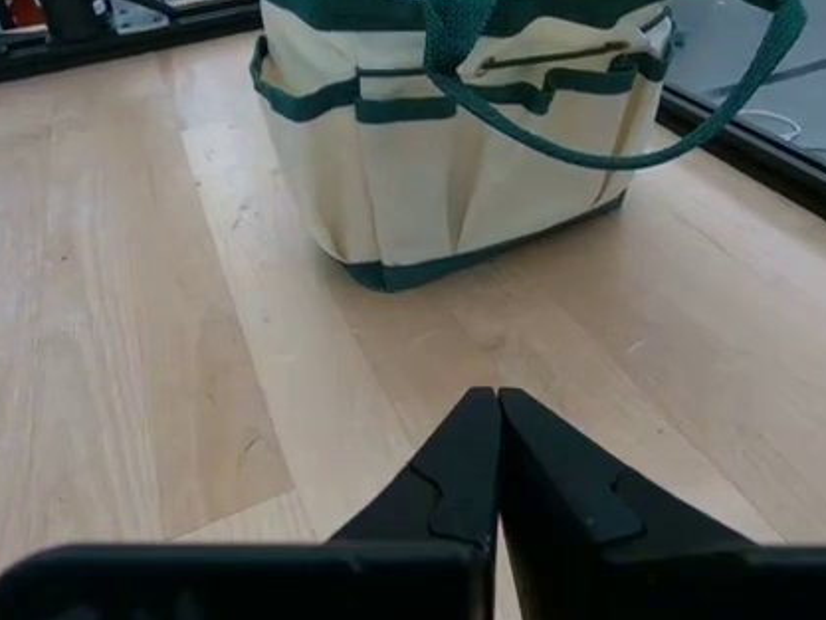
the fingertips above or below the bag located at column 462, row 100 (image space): below
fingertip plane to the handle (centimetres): 13.6
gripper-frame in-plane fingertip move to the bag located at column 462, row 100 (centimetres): right 0.1; up 4.4
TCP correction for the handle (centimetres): left 0.1; up 7.3
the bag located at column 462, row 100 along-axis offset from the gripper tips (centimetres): 13.1
